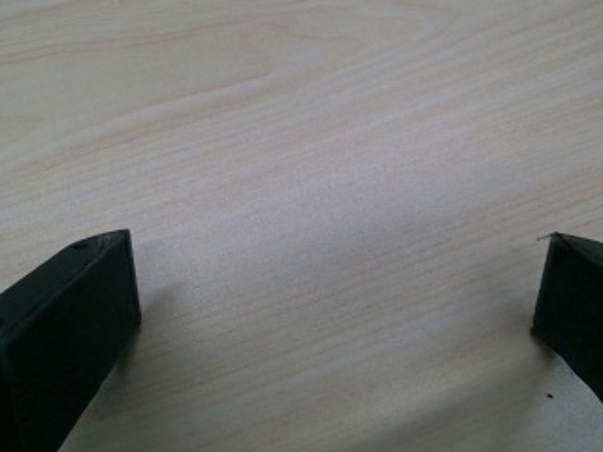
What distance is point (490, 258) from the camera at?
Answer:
10.5 centimeters
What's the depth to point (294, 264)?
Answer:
10.5 centimeters
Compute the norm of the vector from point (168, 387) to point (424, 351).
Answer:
6.0 centimeters
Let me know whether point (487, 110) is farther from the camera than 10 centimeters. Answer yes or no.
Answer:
Yes
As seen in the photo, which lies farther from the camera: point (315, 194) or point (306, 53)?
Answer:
Point (306, 53)
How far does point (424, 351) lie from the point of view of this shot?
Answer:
9.5 centimeters
